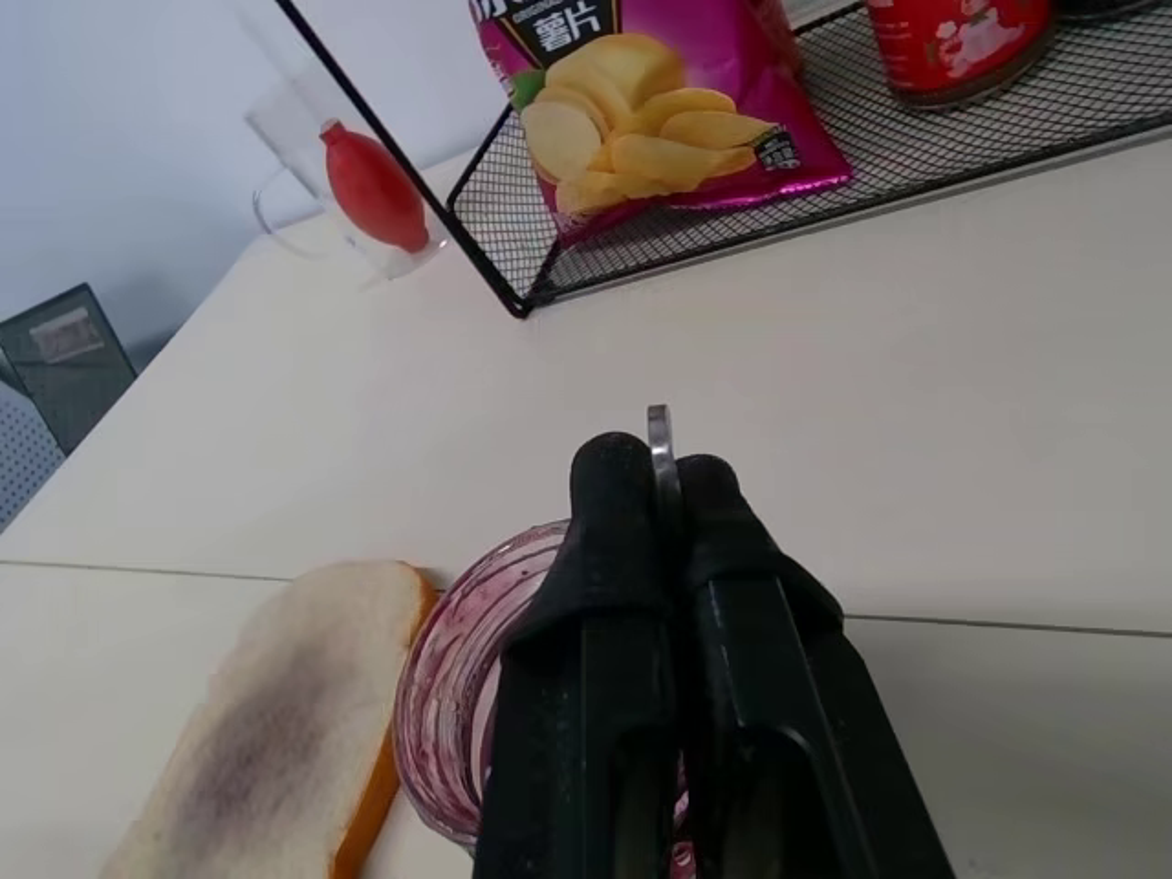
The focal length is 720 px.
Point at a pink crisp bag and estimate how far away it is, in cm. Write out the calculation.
Position in the image: (649, 101)
Edge pixels: (521, 122), (782, 65)
Size in the image = sqrt((782 - 521)^2 + (122 - 65)^2) = 267 px
True size ≈ 10.4 cm
Depth = focal length * true size / size in the image = 720 * 10.4 / 267 = 28.0 cm
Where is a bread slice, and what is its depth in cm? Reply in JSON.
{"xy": [279, 782], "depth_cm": 22.0}
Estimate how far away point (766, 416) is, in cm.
23.1
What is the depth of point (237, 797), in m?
0.226
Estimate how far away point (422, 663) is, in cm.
12.9
